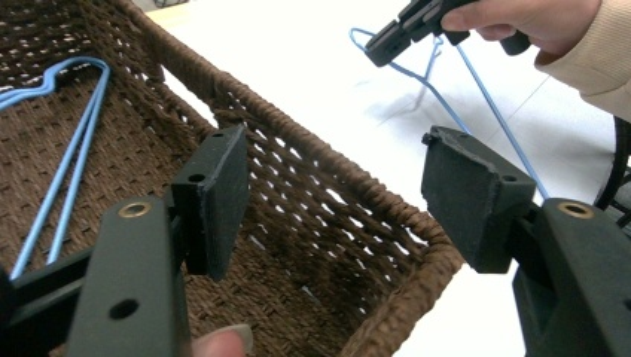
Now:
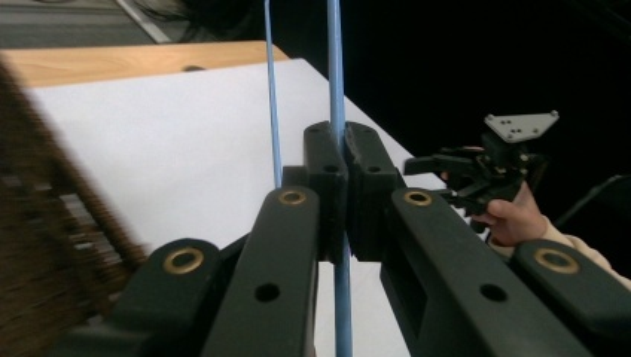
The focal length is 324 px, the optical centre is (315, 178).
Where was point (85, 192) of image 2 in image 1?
[170, 46]
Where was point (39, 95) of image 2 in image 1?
hidden
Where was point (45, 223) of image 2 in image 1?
[156, 122]
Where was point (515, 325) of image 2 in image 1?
on the gripper
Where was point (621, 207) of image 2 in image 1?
out of view
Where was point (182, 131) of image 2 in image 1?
[258, 49]
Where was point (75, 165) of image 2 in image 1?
[159, 30]
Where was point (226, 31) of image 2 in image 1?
out of view
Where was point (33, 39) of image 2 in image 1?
hidden
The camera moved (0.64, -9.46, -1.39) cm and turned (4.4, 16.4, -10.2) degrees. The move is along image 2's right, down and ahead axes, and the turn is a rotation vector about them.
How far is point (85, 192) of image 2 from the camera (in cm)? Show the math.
Match in image 1: (170, 46)
Lens distortion: small
Without the rotation = (170, 46) rotated by (-4.4, -16.4, 10.2) degrees = (77, 18)
Disparity in y = 18 − 192 = -174 px
Pixels from centre = 18 − 178 = -160 px
Depth = (focal length × move down − pixels from centre × move ahead) ÷ disparity = (324 × (-9.46) − (-160) × (-1.39)) ÷ (-174) = (-3065.04 − 222.4) ÷ (-174) = -3287.44 ÷ (-174) = 18.9 cm
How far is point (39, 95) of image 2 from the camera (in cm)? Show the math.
Match in image 1: hidden, so can't triangulate
Depth ≈ 34.3 cm
